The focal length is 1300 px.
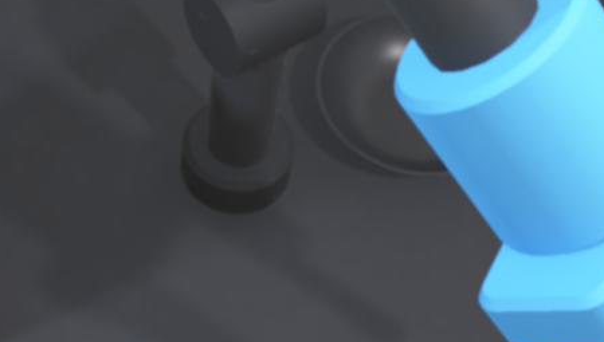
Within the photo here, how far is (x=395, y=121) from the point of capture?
86.8 centimetres

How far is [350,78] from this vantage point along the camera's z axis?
87.6 cm

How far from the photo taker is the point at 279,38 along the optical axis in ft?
2.259

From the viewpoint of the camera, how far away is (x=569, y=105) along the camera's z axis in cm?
39.5
